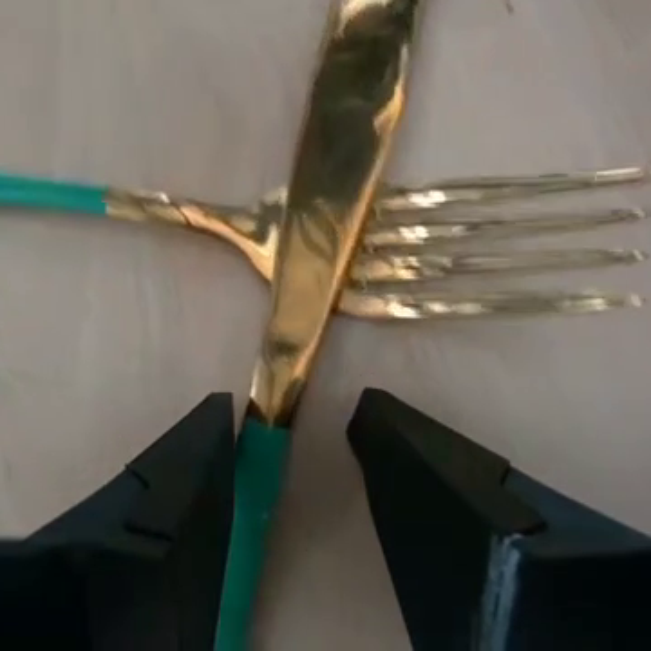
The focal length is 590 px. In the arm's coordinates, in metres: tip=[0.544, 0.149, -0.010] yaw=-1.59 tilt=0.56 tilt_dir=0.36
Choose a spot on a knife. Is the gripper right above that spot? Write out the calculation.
Knife: at (326, 199)
Spot straight below the gripper: (305, 426)
Error right in the picture ≈ 0.006 m
Error up in the picture ≈ 0.037 m
Picture right, in the arm's axes = (cos(yaw), sin(yaw)) = (cos(-1.59), sin(-1.59)) = (-0.019, -1.000)
Picture up, in the arm's axes = (-sin(yaw), cos(yaw)) = (1.000, -0.019)
Move = error right · picture right + error up · picture up = 0.006 · (-0.019, -1.000) + 0.037 · (1.000, -0.019) = (0.037, -0.007) m
Target = tip + move = (0.544, 0.149) + (0.037, -0.007) = (0.581, 0.142) m
Distance to move = √(0.037² + (-0.007)²) = 0.038 m
Lined up (within 0.02 m)? 0.038 ≥ 0.02, so no
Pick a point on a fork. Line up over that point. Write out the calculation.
Fork: at (214, 212)
Spot straight below the gripper: (305, 426)
Error right in the picture ≈ -0.013 m
Error up in the picture ≈ 0.037 m
Picture right, in the arm's axes = (cos(yaw), sin(yaw)) = (cos(-1.59), sin(-1.59)) = (-0.019, -1.000)
Picture up, in the arm's axes = (-sin(yaw), cos(yaw)) = (1.000, -0.019)
Move = error right · picture right + error up · picture up = -0.013 · (-0.019, -1.000) + 0.037 · (1.000, -0.019) = (0.037, 0.012) m
Target = tip + move = (0.544, 0.149) + (0.037, 0.012) = (0.581, 0.161) m
Distance to move = √(0.037² + 0.012²) = 0.039 m
Already lined up (within 0.02 m)? 0.039 ≥ 0.02, so no
